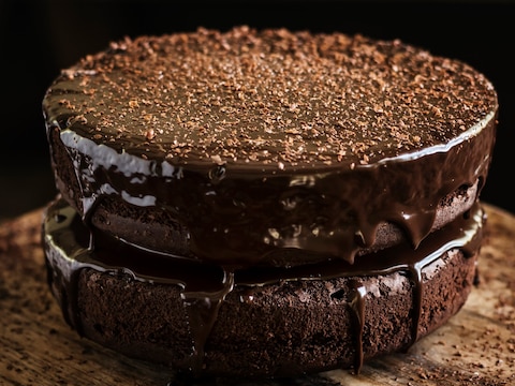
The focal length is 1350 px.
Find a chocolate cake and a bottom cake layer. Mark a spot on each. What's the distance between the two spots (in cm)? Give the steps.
Chocolate cake: at (265, 197), depth ≈ 58.2 cm
Bottom cake layer: at (259, 301), depth ≈ 60.3 cm
Offset in the image plane ≈ 4.6 cm
Depth offset = 60.3 - 58.2 = 2.1 cm
Total distance = √(offset in the image plane² + depth offset²) = √(4.6² + 2.1²) = 5.1 cm
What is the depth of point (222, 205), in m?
0.584
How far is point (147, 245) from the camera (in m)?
0.614
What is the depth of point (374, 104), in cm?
64.9
